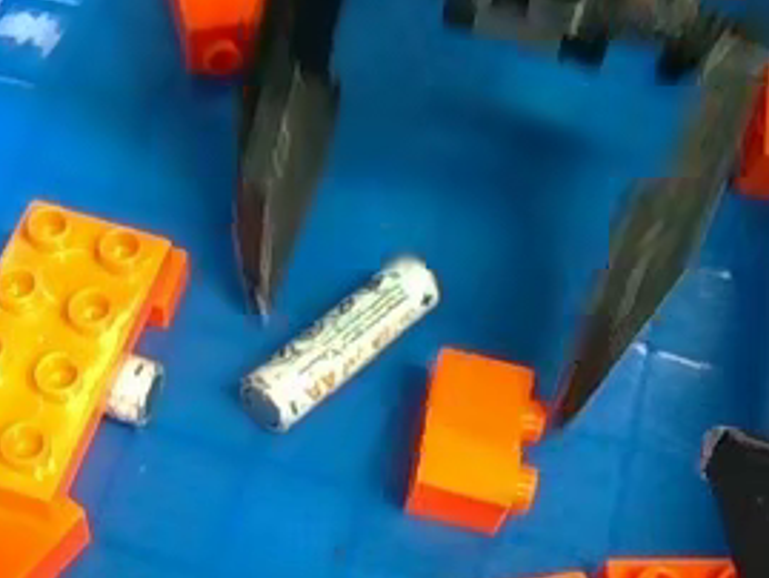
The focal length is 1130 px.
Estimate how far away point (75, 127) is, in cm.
24.7
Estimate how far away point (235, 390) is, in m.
0.218
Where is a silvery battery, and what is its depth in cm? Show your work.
Position in the image: (361, 327)
Edge pixels: (251, 415), (430, 272)
Size in the image = √((430 - 251)² + (415 - 272)²) = 229 px
True size ≈ 4.4 cm
Distance from the camera = focal length × true size / size in the image = 1130 × 4.4 / 229 = 21.7 cm
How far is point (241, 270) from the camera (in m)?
0.229
